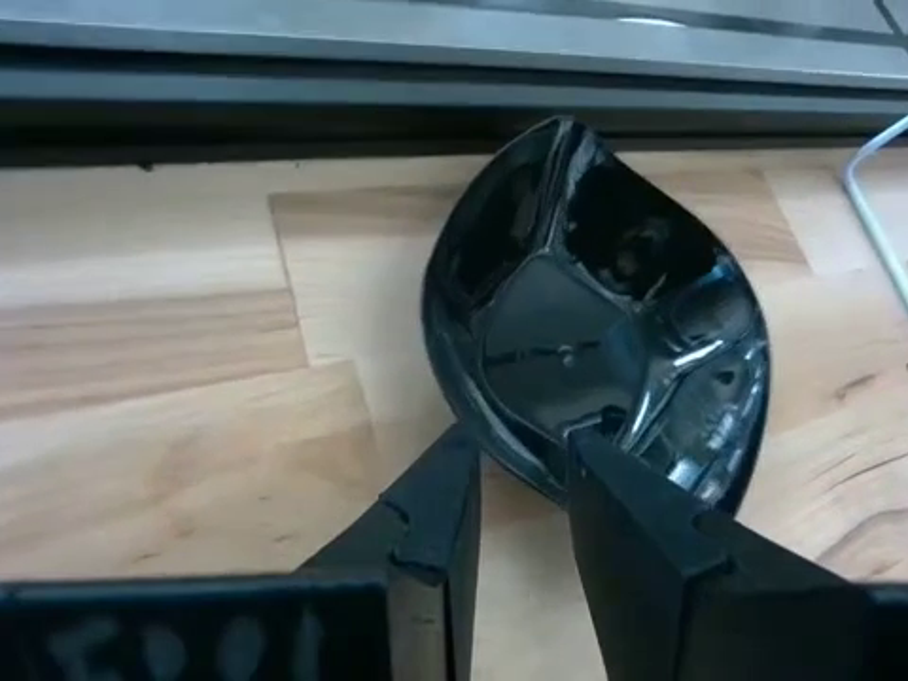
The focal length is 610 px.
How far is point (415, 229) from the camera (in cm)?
15.1
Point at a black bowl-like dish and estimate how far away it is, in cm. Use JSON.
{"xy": [596, 330], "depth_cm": 14.7}
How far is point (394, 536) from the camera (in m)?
0.07
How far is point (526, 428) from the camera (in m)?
0.13
